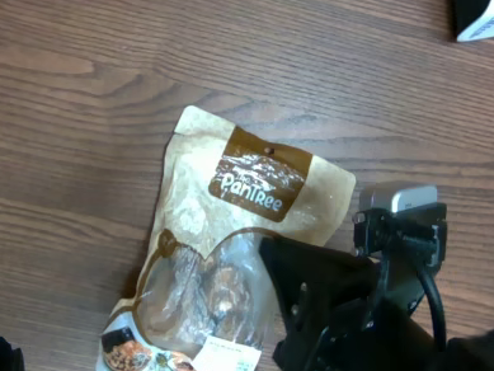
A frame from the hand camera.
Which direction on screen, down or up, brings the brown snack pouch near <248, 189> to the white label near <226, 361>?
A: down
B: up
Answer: A
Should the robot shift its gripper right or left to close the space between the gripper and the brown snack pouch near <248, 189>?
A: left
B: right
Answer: B
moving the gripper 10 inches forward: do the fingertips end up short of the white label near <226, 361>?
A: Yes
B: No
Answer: B
